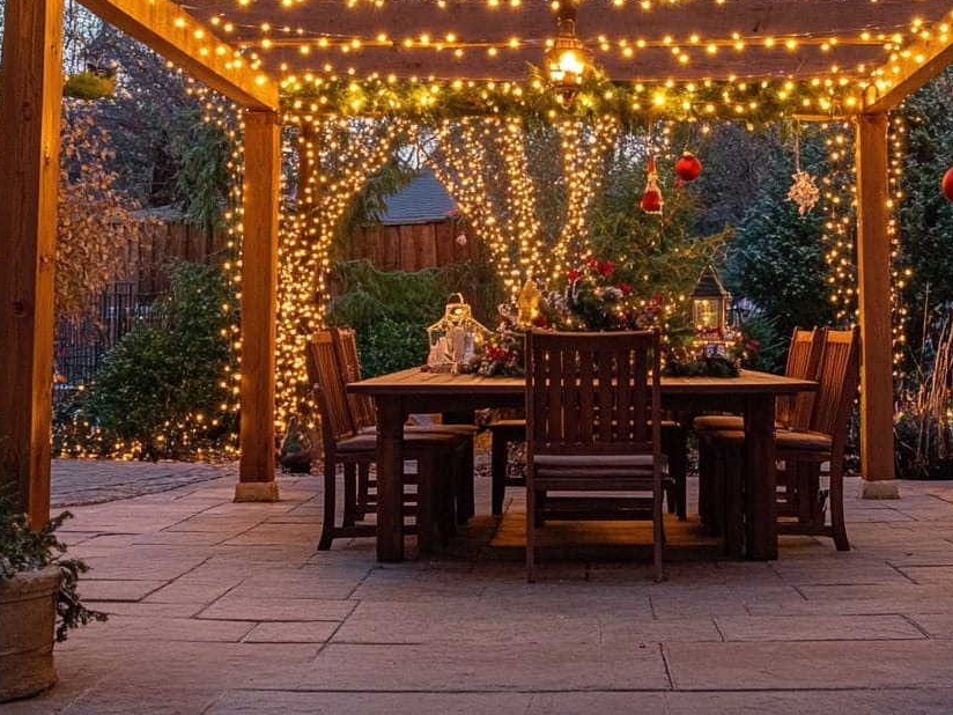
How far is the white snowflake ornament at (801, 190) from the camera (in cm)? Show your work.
Endpoints: (802, 169), (802, 215)
True span ≈ 29.1 cm
Apparent span = 215 − 169 = 46 px
Focal length ≈ 1300 px
Distance from the camera = focal length × true span ÷ apparent span = 1300 × 29.1 ÷ 46 = 822.4 cm
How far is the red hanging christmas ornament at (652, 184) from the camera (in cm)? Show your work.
Endpoints: (651, 157), (651, 215)
True span ≈ 35.6 cm
Apparent span = 215 − 157 = 58 px
Distance from the camera = focal length × true span ÷ apparent span = 1300 × 35.6 ÷ 58 = 797.9 cm
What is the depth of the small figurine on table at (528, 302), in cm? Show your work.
Endpoints: (529, 275), (524, 328)
True span ≈ 26.2 cm
Apparent span = √((529 − 524)² + (328 − 275)²) = 53 px
Distance from the camera = focal length × true span ÷ apparent span = 1300 × 26.2 ÷ 53 = 642.6 cm
